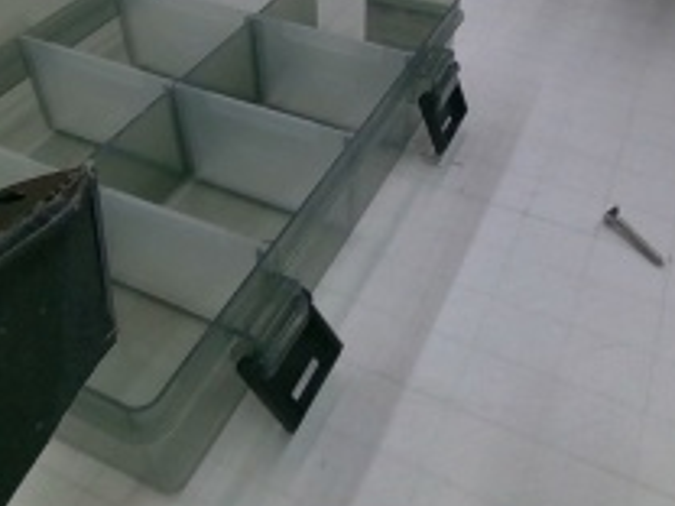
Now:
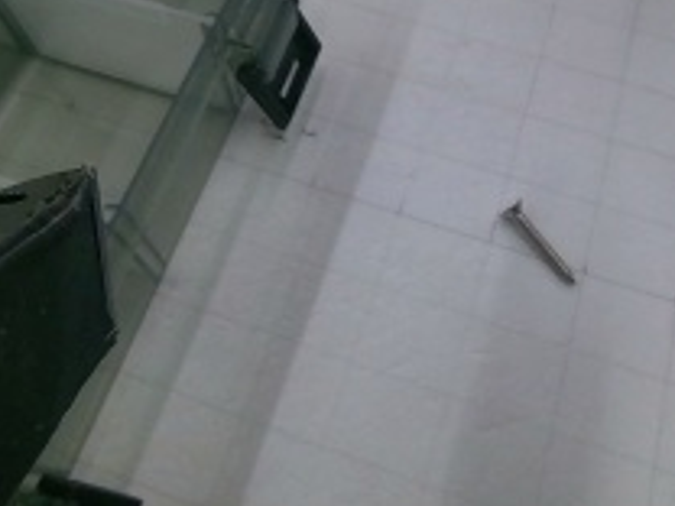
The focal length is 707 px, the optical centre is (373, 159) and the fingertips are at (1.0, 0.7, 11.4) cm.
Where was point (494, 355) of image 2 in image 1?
[603, 303]
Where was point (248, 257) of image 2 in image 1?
[414, 229]
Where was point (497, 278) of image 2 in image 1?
[602, 257]
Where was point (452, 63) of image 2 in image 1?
[560, 133]
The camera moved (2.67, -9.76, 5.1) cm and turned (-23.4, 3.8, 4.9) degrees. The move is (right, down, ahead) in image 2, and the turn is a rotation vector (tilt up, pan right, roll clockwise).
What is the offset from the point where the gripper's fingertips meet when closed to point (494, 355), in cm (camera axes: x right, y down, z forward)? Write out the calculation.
In image 1: (603, 303)
Lens distortion: small
Corrected for the turn = (603, 303) rotated by (23.4, -3.8, -4.9) degrees = (552, -8)
Parallax in y = -8 - 355 = -363 px
Pixels from centre = -8 - 159 = -167 px
Depth = (focal length * move down - pixels from centre * move ahead) / parallax = (707 * (-9.76) - (-167) * 5.1) / (-363) = (-6900.32 - (-851.7)) / (-363) = -6048.62 / (-363) = 16.7 cm
Right of the camera = (x - centre x) * depth / focal length = (494 - 373) * 16.7 / 707 = 2.9 cm
Down from the camera = (y - centre y) * depth / focal length = (355 - 159) * 16.7 / 707 = 4.6 cm
Offset = (right, down, depth) - fingertips = (2.9, 4.6, 16.7) - (1.0, 0.7, 11.4) = (1.9, 3.9, 5.3) cm
If I closed now, would that point be between the fingertips? no
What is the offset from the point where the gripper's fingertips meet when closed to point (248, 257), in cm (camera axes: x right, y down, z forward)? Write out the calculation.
In image 1: (414, 229)
Lens distortion: small
Corrected for the turn = (414, 229) rotated by (23.4, -3.8, -4.9) degrees = (360, -69)
Parallax in y = -69 - 257 = -326 px
Pixels from centre = -69 - 159 = -228 px
Depth = (focal length * move down - pixels from centre * move ahead) / parallax = (707 * (-9.76) - (-228) * 5.1) / (-326) = (-6900.32 - (-1162.8)) / (-326) = -5737.52 / (-326) = 17.6 cm
Right of the camera = (x - centre x) * depth / focal length = (248 - 373) * 17.6 / 707 = -3.1 cm
Down from the camera = (y - centre y) * depth / focal length = (257 - 159) * 17.6 / 707 = 2.4 cm
Offset = (right, down, depth) - fingertips = (-3.1, 2.4, 17.6) - (1.0, 0.7, 11.4) = (-4.1, 1.7, 6.2) cm
If I closed now, would that point be between the fingertips? no
